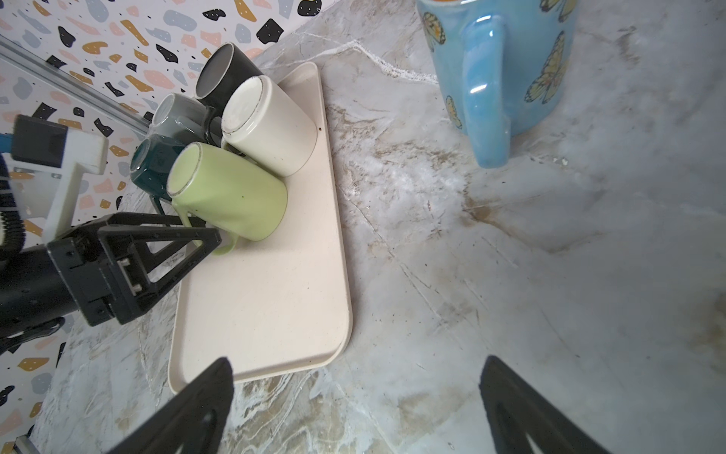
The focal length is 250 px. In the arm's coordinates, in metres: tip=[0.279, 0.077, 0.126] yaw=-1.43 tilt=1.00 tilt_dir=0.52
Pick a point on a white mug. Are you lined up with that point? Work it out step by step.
White mug: at (268, 128)
Where the gripper would land if lowered vertically: (436, 362)
Gap right in the picture ~ -0.134 m
Gap up in the picture ~ 0.209 m
Picture right, in the arm's axes = (cos(yaw), sin(yaw)) = (cos(-1.43), sin(-1.43)) = (0.140, -0.990)
Picture up, in the arm's axes = (-sin(yaw), cos(yaw)) = (0.990, 0.140)
Move = gap right * picture right + gap up * picture up = -0.134 * (0.140, -0.990) + 0.209 * (0.990, 0.140) = (0.188, 0.162) m
Goal = tip + move = (0.279, 0.077) + (0.188, 0.162) = (0.467, 0.239) m
Length of the move = sqrt(0.188**2 + 0.162**2) = 0.248 m
Lined up (within 0.02 m)? 0.248 >= 0.02, so no
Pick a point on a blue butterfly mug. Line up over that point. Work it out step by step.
Blue butterfly mug: at (500, 44)
Where the gripper would land if lowered vertically: (436, 362)
Gap right in the picture ~ 0.074 m
Gap up in the picture ~ 0.133 m
Picture right, in the arm's axes = (cos(yaw), sin(yaw)) = (cos(-1.43), sin(-1.43)) = (0.140, -0.990)
Picture up, in the arm's axes = (-sin(yaw), cos(yaw)) = (0.990, 0.140)
Move = gap right * picture right + gap up * picture up = 0.074 * (0.140, -0.990) + 0.133 * (0.990, 0.140) = (0.142, -0.055) m
Goal = tip + move = (0.279, 0.077) + (0.142, -0.055) = (0.421, 0.022) m
Length of the move = sqrt(0.142**2 + (-0.055)**2) = 0.152 m
Lined up before moving (within 0.02 m)? 0.152 >= 0.02, so no
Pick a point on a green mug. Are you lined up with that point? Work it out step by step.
Green mug: at (220, 188)
Where the gripper would land if lowered vertically: (436, 362)
Gap right in the picture ~ -0.185 m
Gap up in the picture ~ 0.150 m
Picture right, in the arm's axes = (cos(yaw), sin(yaw)) = (cos(-1.43), sin(-1.43)) = (0.140, -0.990)
Picture up, in the arm's axes = (-sin(yaw), cos(yaw)) = (0.990, 0.140)
Move = gap right * picture right + gap up * picture up = -0.185 * (0.140, -0.990) + 0.150 * (0.990, 0.140) = (0.123, 0.204) m
Goal = tip + move = (0.279, 0.077) + (0.123, 0.204) = (0.402, 0.281) m
Length of the move = sqrt(0.123**2 + 0.204**2) = 0.238 m
Lined up (within 0.02 m)? 0.238 >= 0.02, so no
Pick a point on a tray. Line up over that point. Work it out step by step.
Tray: at (263, 308)
Where the gripper would land if lowered vertically: (436, 362)
Gap right in the picture ~ -0.185 m
Gap up in the picture ~ 0.047 m
Picture right, in the arm's axes = (cos(yaw), sin(yaw)) = (cos(-1.43), sin(-1.43)) = (0.140, -0.990)
Picture up, in the arm's axes = (-sin(yaw), cos(yaw)) = (0.990, 0.140)
Move = gap right * picture right + gap up * picture up = -0.185 * (0.140, -0.990) + 0.047 * (0.990, 0.140) = (0.021, 0.190) m
Goal = tip + move = (0.279, 0.077) + (0.021, 0.190) = (0.300, 0.267) m
Length of the move = sqrt(0.021**2 + 0.190**2) = 0.191 m
Lined up before moving (within 0.02 m)? 0.191 >= 0.02, so no
